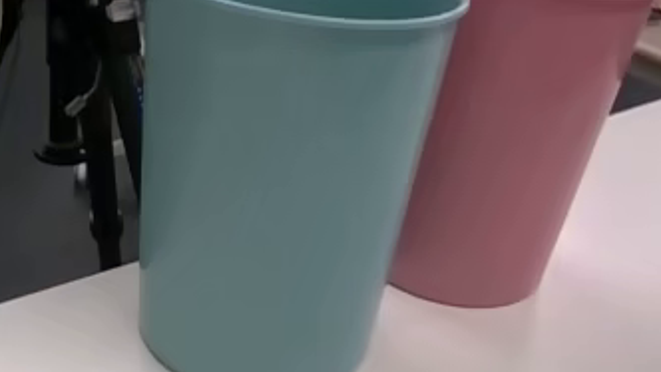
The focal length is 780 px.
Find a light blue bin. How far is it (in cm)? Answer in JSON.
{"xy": [283, 134], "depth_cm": 35.2}
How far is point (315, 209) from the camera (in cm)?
37.6
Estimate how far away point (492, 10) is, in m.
0.436
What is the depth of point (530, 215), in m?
0.510
